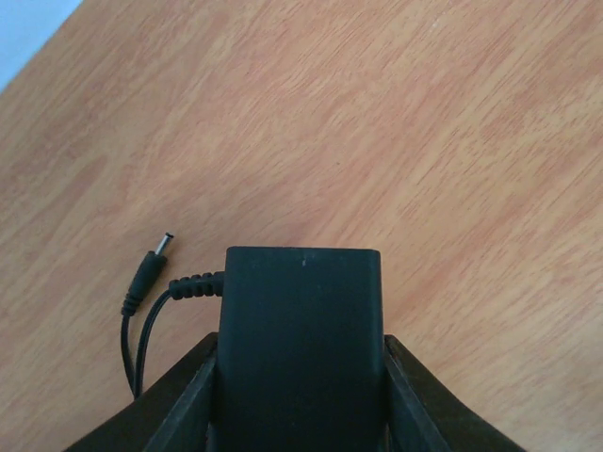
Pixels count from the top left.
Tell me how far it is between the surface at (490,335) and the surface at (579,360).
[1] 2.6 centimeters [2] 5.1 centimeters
1
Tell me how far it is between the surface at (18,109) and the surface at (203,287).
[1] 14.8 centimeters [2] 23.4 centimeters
1
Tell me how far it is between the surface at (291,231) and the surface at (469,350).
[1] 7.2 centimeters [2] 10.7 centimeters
1
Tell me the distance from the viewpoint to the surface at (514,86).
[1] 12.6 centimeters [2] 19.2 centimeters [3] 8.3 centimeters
1
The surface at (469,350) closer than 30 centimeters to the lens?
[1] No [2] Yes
2
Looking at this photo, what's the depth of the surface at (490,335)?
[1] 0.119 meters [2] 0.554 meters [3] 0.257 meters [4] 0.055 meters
1
